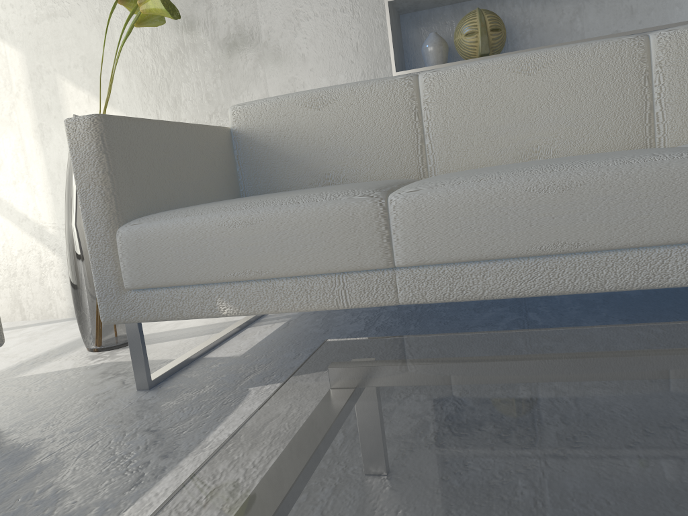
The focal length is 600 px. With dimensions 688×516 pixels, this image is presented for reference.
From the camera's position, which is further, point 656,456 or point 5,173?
point 5,173

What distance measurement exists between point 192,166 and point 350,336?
594 millimetres

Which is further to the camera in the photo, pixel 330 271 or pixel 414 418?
pixel 330 271

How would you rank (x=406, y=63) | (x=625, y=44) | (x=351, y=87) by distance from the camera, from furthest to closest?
1. (x=406, y=63)
2. (x=351, y=87)
3. (x=625, y=44)

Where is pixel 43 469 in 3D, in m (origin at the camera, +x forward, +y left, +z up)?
(0.95, 0.48, -0.34)

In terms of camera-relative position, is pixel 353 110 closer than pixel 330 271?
No

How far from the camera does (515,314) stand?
4.99 ft

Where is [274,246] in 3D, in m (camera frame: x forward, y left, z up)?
(1.12, 0.13, 0.02)

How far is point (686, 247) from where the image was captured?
0.96 metres

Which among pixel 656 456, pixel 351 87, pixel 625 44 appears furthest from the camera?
pixel 351 87

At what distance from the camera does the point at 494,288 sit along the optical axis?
104cm

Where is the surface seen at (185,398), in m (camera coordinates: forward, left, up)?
(1.20, 0.32, -0.28)

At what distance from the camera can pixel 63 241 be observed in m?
2.26

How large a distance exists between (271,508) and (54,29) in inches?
87.4

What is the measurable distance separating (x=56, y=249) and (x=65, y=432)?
4.45 ft

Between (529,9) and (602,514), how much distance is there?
1881 millimetres

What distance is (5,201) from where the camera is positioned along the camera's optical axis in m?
2.30

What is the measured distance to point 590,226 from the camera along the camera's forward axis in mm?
970

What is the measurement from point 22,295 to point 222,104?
3.75 feet

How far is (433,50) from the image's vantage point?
1870 millimetres

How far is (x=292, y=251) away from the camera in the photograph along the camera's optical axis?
1114 mm

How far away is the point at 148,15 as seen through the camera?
1.71 meters

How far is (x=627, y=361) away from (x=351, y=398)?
266 millimetres
